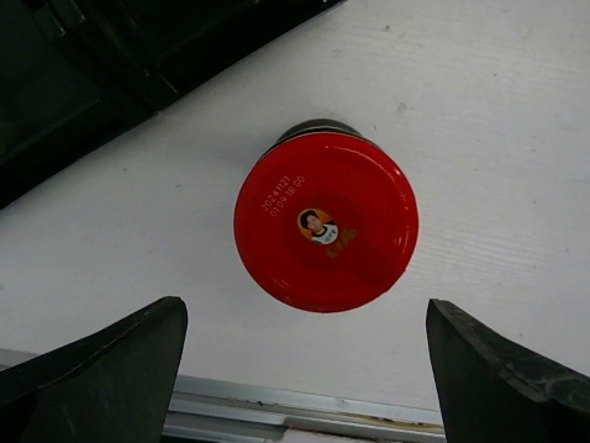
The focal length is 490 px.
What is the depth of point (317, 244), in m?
0.17
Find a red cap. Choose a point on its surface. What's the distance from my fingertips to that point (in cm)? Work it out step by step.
Where the fingertips would meet: pixel (304, 308), depth ≈ 14.9 cm
Red cap: pixel (325, 217), depth ≈ 16.9 cm
Forward = object depth - fingertip depth = 16.9 - 14.9 = 2.0 cm
Right of the fingertips ≈ 0.7 cm
Down from the fingertips ≈ -2.9 cm
Distance = √(forward² + right² + down²) = √(2.0² + 0.7² + (-2.9)²) = 3.6 cm
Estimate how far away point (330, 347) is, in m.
0.34
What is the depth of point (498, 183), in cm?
30.3
